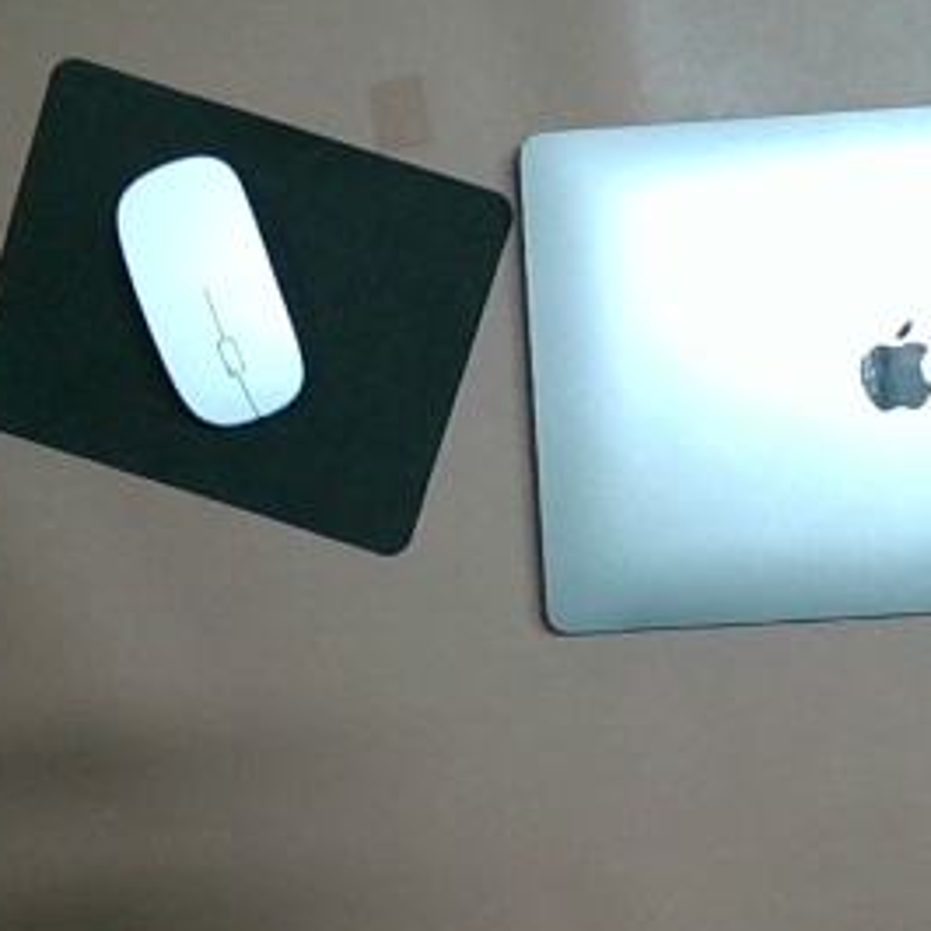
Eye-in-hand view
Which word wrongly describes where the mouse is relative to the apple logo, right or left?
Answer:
Right.
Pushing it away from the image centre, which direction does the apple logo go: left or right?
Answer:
Right.
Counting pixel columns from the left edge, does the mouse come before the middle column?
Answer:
Yes.
